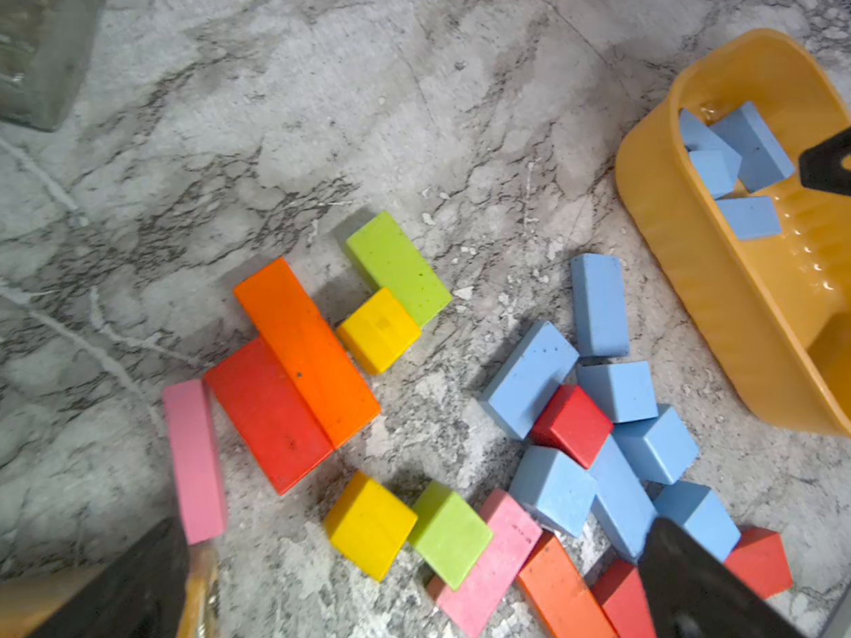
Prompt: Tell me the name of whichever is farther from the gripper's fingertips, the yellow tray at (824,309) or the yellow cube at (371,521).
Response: the yellow tray

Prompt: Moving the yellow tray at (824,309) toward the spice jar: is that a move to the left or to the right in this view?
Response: left

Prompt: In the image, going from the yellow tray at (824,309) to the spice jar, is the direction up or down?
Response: up

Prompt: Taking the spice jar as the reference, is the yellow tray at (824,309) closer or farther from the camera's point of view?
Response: farther

